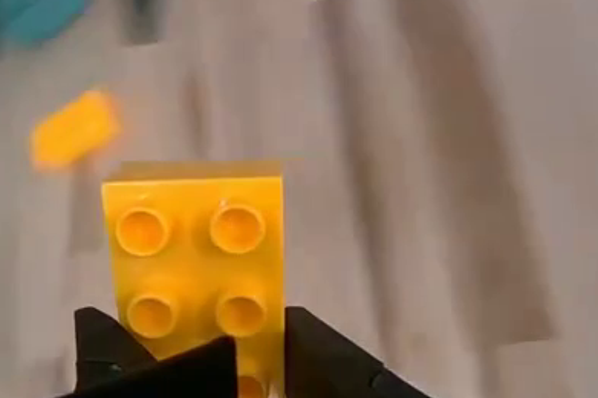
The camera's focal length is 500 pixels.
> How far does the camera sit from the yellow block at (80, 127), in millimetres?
Around 357 mm
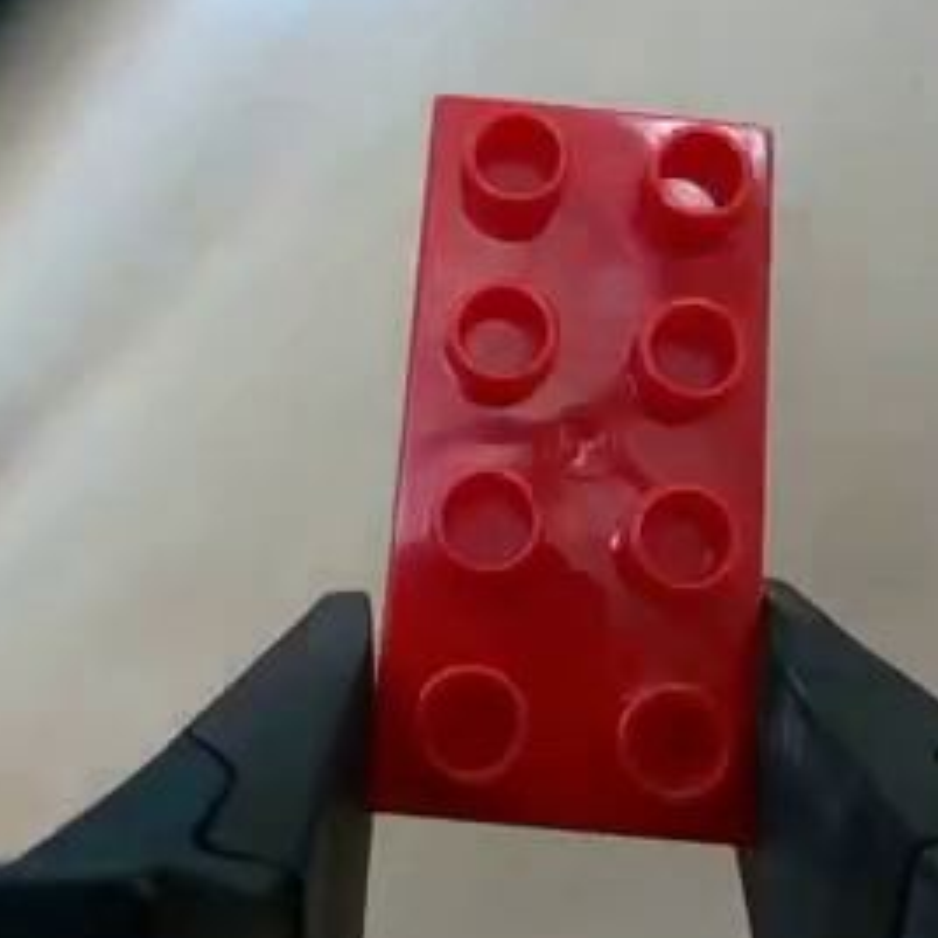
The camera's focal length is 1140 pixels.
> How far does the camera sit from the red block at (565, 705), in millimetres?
Around 88 mm
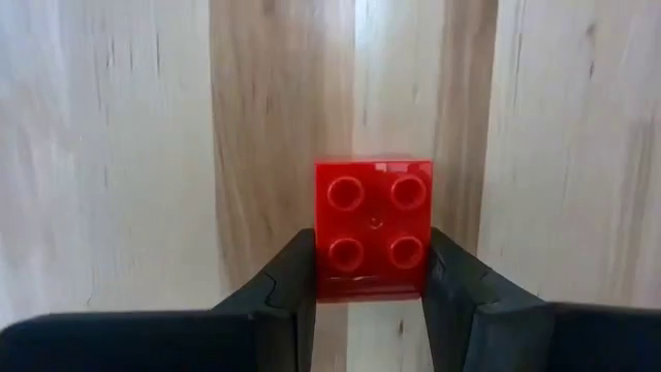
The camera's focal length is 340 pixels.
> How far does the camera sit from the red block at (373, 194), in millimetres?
Around 89 mm
